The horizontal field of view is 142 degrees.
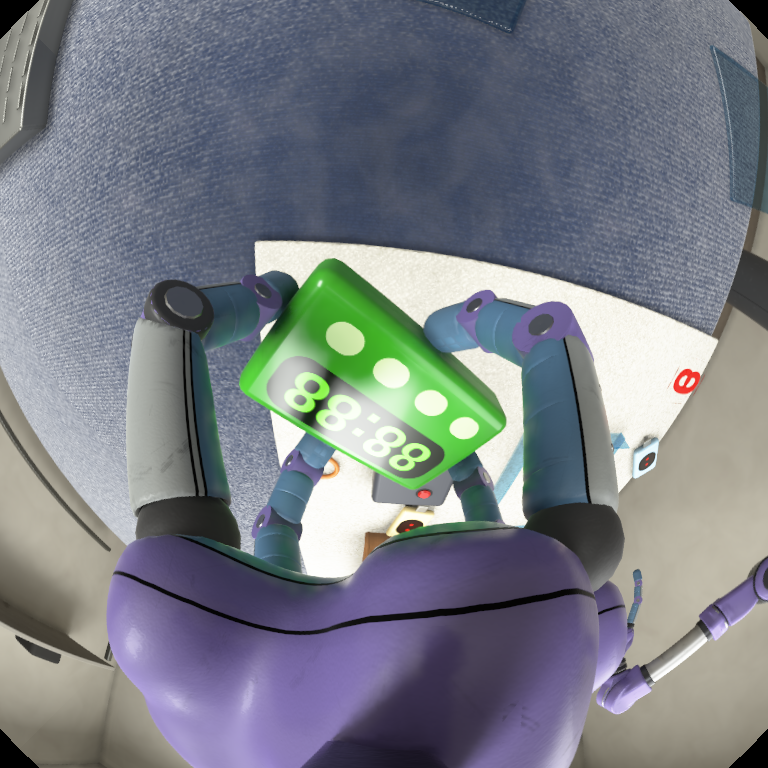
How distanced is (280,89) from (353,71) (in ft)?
0.200

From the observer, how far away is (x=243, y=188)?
21.3 centimetres

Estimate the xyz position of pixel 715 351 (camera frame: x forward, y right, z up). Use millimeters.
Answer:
(1055, 1924, 189)

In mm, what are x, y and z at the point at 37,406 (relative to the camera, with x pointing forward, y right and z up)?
(382, -780, -51)

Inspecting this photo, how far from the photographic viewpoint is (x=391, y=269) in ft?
0.829

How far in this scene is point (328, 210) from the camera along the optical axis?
9.02 inches

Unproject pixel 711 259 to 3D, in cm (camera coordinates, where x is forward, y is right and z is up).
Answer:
(21.1, 41.5, 15.8)

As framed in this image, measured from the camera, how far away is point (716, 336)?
101.4 cm

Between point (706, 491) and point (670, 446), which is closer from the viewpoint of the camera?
point (706, 491)

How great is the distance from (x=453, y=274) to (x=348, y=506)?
0.371 m

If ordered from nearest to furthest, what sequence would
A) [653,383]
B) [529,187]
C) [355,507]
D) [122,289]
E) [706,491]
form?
[529,187] → [122,289] → [653,383] → [355,507] → [706,491]

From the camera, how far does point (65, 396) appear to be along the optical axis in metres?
0.358

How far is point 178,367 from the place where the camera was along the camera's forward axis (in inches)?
2.41

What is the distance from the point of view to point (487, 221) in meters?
0.231

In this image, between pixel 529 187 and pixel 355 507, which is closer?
pixel 529 187

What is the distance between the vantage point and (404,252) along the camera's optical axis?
24.4 centimetres

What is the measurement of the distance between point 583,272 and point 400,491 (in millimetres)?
325

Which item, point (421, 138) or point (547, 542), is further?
point (421, 138)

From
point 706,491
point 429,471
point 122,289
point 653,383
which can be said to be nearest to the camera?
point 429,471

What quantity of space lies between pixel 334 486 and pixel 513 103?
19.45 inches

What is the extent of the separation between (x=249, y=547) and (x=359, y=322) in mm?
699

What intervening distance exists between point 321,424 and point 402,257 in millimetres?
163

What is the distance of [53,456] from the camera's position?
0.491m
